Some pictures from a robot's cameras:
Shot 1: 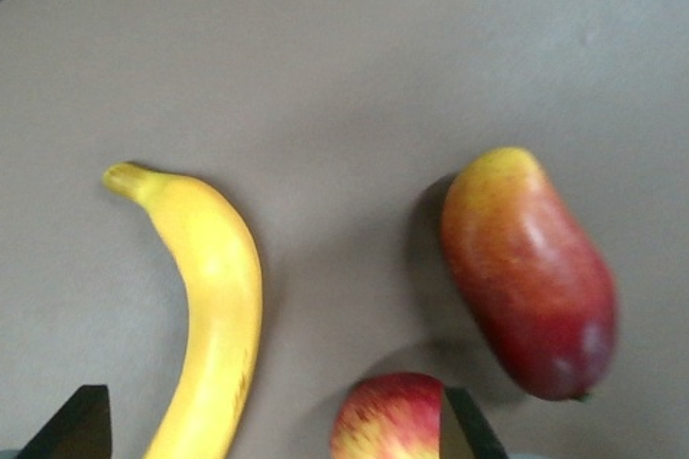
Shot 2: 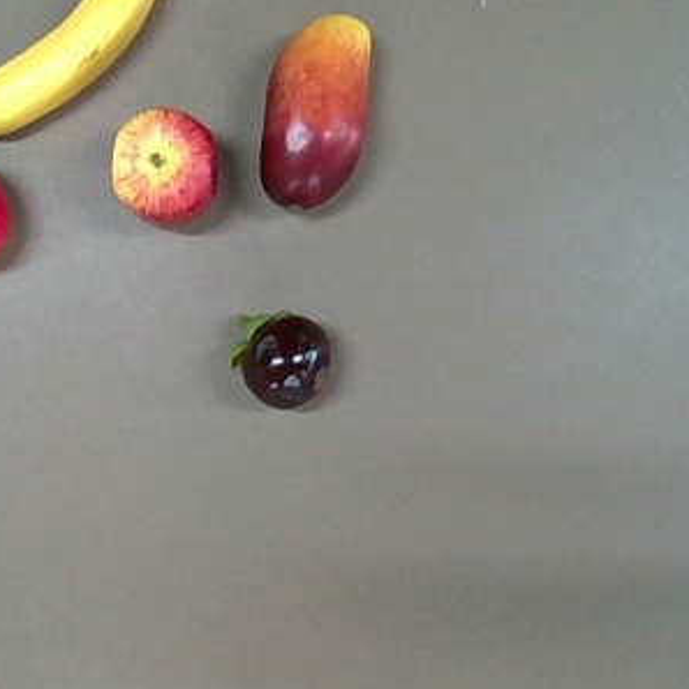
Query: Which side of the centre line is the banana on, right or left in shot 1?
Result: left
